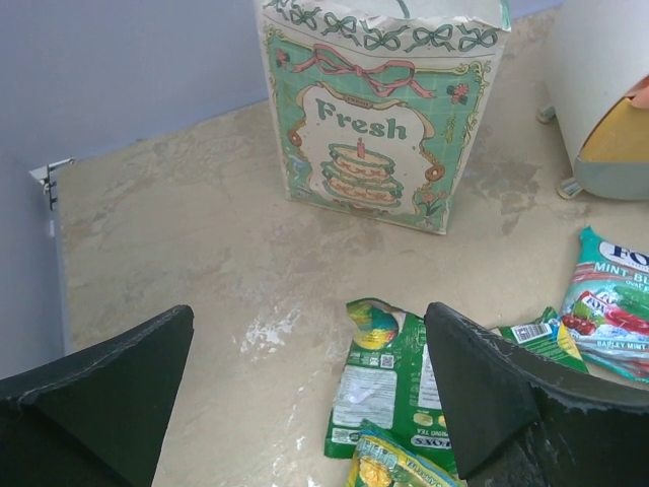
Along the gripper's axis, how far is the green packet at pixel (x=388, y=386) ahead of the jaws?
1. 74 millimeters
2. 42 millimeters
1
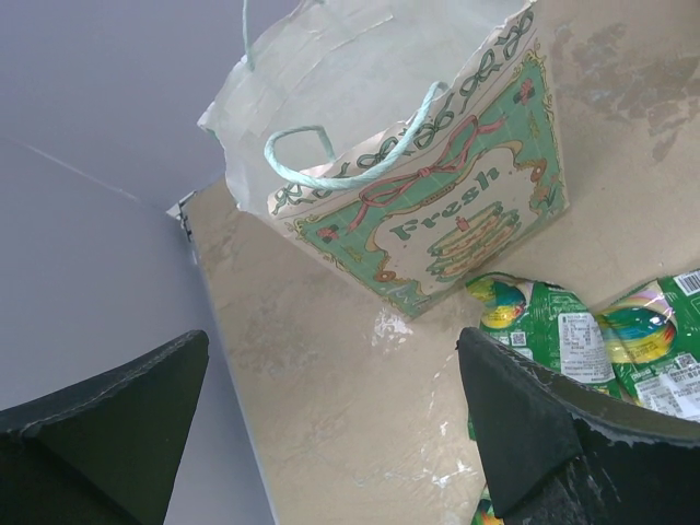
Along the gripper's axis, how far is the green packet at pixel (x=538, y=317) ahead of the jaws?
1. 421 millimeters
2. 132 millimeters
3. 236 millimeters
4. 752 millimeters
2
